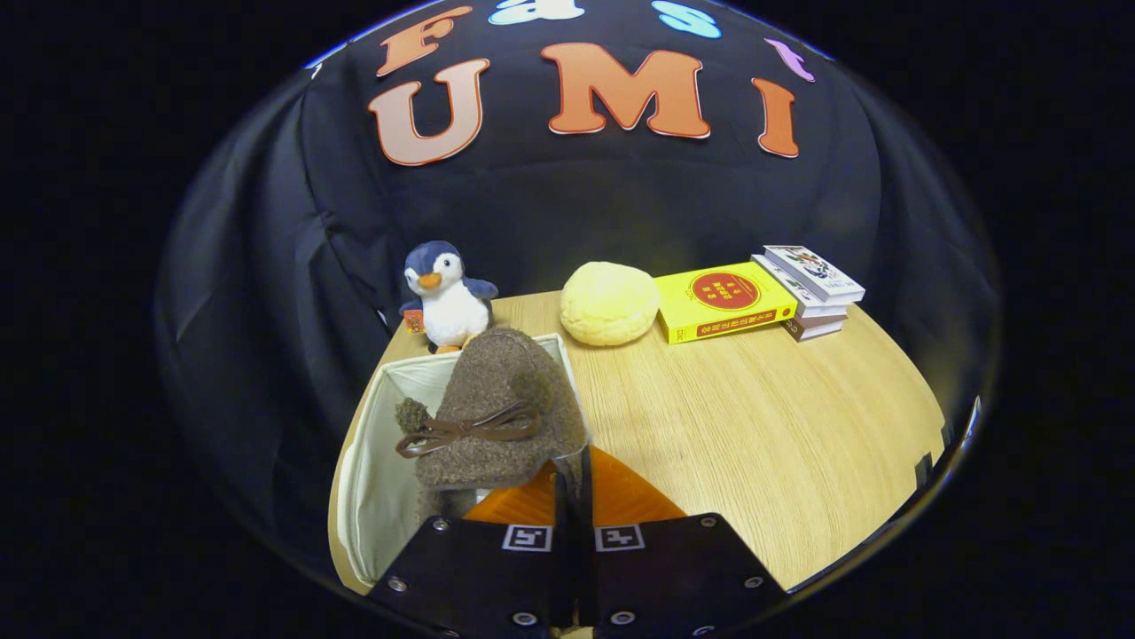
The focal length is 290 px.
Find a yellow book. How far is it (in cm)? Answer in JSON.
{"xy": [723, 302], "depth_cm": 47.3}
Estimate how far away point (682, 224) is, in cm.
63.2
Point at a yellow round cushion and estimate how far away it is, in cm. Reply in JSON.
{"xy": [609, 303], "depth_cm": 41.8}
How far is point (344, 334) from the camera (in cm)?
65.5
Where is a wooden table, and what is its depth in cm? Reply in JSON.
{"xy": [754, 426], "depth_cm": 32.0}
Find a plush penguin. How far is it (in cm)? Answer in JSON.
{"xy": [446, 297], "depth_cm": 44.2}
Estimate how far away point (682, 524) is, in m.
0.063
